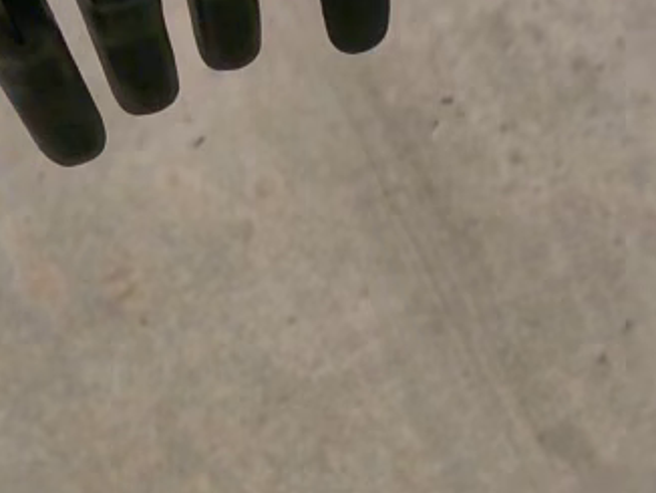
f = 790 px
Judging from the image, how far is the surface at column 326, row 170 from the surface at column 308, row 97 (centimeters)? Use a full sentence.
The distance of the surface at column 326, row 170 from the surface at column 308, row 97 is about 6.4 centimeters.

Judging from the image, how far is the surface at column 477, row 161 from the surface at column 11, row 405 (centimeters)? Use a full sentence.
The distance of the surface at column 477, row 161 from the surface at column 11, row 405 is about 45.0 centimeters.

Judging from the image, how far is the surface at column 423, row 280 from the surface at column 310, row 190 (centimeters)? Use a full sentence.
The distance of the surface at column 423, row 280 from the surface at column 310, row 190 is about 12.7 centimeters.

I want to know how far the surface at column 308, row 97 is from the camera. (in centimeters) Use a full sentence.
In this image, the depth of the surface at column 308, row 97 is roughly 69.9 centimeters.

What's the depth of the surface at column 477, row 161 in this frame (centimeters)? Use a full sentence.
The camera sees the surface at column 477, row 161 at a depth of 71.1 centimeters.

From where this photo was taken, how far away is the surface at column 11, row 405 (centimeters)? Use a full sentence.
The z-distance from the camera to the surface at column 11, row 405 is 65.5 centimeters.

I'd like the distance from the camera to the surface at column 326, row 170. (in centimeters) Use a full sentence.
The photo places the surface at column 326, row 170 at a depth of 69.6 centimeters.

